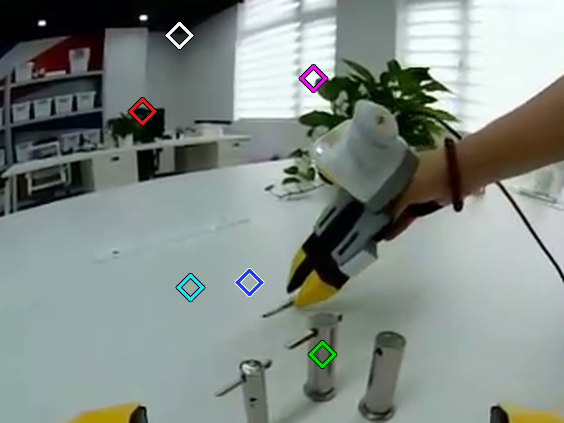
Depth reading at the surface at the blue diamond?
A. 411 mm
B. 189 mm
A
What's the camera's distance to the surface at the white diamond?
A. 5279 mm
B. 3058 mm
A
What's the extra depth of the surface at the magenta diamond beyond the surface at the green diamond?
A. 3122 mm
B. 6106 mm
A
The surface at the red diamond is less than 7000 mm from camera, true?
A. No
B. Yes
B
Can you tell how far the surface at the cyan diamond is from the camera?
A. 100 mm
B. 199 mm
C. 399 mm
C
